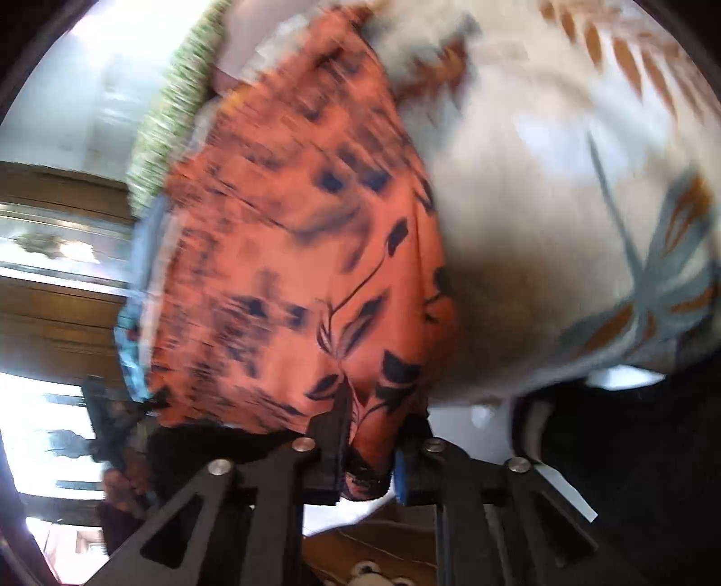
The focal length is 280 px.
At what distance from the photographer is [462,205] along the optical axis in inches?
4.09

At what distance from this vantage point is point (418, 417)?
0.098 meters

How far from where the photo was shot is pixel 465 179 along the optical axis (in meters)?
0.102

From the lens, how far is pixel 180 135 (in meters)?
0.519

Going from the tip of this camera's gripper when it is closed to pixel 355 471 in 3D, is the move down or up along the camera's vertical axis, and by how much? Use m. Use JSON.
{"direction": "down", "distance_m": 0.019}

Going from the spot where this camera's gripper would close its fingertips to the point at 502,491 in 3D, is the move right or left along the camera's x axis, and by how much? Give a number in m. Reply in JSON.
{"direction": "right", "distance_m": 0.038}

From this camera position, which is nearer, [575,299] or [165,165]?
[575,299]

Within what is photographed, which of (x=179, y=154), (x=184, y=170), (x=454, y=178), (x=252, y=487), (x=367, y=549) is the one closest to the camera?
(x=252, y=487)

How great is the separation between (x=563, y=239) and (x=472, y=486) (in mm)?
90

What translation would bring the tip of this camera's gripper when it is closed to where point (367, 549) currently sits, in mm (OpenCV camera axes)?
(1, 271, 145)

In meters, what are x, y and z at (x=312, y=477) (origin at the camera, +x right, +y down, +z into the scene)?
(-0.016, 0.047, 0.071)

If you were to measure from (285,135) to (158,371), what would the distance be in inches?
14.61

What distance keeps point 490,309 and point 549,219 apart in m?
0.045

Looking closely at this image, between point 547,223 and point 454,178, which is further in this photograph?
point 454,178

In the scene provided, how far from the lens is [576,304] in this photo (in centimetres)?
8.5

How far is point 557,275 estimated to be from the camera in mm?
86

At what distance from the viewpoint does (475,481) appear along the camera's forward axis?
0.205 feet

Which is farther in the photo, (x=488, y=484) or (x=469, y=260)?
(x=469, y=260)

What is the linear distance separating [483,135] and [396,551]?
1.353 feet

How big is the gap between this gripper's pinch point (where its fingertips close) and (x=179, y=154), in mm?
885

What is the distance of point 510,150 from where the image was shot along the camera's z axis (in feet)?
0.289

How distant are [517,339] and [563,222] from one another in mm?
53

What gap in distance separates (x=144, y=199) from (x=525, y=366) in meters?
0.998

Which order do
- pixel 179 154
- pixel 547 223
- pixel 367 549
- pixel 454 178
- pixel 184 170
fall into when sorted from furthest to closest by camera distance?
pixel 179 154 > pixel 184 170 > pixel 367 549 > pixel 454 178 > pixel 547 223

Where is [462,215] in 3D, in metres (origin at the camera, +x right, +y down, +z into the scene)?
(0.040, -0.042, 0.104)

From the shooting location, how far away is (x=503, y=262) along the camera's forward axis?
9.8cm

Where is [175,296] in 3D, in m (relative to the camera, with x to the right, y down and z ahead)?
(-0.269, -0.030, 0.323)
